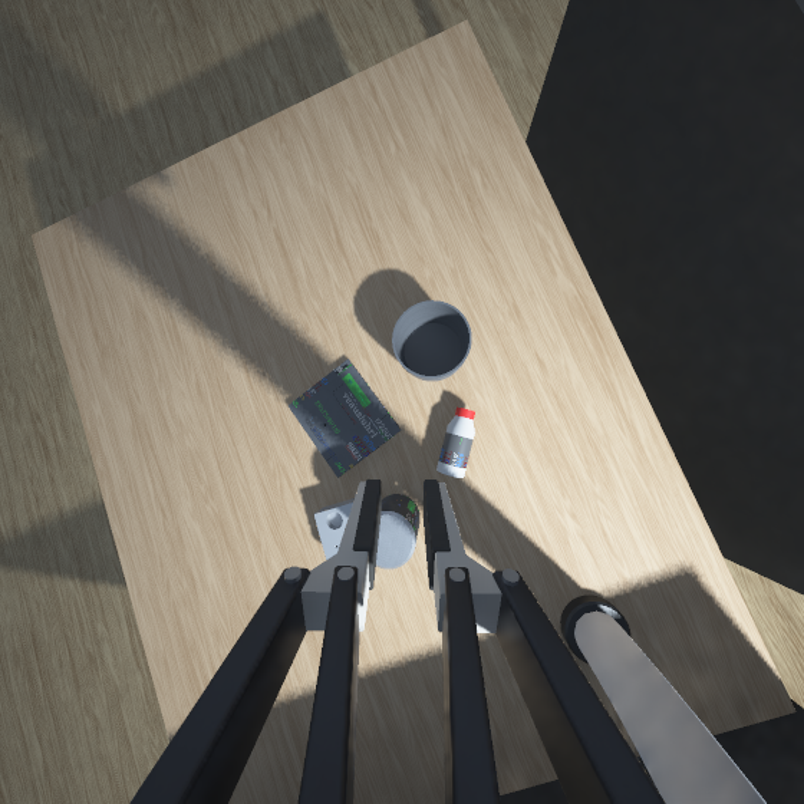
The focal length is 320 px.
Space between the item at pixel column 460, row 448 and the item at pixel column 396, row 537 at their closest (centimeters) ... 6.4
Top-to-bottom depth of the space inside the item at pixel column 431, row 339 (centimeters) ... 7.4
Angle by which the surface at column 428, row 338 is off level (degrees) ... 0
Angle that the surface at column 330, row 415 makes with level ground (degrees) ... 0
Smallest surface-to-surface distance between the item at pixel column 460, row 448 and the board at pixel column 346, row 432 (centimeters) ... 7.1
